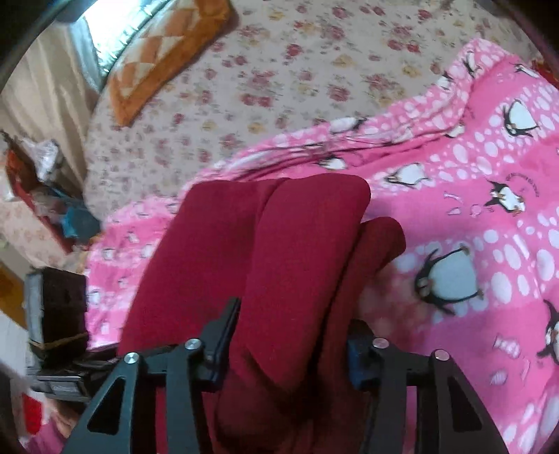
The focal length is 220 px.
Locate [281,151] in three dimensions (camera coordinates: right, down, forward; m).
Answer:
(0.001, -0.129, 0.267)

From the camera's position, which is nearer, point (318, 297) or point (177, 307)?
point (318, 297)

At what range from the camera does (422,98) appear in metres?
0.178

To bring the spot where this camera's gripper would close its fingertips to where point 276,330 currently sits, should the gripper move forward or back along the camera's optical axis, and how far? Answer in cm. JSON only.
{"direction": "back", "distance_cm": 4.1}

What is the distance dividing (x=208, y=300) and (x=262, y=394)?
0.090 m

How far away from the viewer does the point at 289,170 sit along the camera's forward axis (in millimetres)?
290

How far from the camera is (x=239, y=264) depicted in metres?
0.161

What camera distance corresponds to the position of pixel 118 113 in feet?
1.166

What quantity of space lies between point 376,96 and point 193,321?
0.338 m

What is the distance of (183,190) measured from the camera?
13.16 inches

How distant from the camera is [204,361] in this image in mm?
73

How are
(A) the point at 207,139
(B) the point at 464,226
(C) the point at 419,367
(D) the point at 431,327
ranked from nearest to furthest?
(C) the point at 419,367 → (D) the point at 431,327 → (B) the point at 464,226 → (A) the point at 207,139

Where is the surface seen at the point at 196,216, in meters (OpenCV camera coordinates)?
(-0.076, -0.028, 0.183)

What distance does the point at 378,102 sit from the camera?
22.4 centimetres

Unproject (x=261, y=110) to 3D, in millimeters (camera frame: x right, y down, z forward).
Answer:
(-31, -219, 293)

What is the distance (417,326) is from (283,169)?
0.259 m

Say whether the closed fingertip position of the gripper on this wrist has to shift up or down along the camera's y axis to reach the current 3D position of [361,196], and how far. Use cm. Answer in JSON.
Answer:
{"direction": "up", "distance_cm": 6.4}

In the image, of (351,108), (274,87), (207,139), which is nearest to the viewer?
(351,108)

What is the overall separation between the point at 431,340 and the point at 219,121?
41.3 centimetres

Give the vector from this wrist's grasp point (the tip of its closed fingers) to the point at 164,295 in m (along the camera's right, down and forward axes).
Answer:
(-0.095, 0.002, 0.024)

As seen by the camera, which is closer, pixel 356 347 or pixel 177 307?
pixel 356 347

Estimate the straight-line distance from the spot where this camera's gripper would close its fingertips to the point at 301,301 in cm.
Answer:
4.2

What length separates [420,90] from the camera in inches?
7.46

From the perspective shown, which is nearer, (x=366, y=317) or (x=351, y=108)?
(x=366, y=317)

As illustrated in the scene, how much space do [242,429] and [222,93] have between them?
42.9 centimetres

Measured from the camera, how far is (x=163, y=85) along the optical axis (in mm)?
306

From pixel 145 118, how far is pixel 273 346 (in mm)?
542
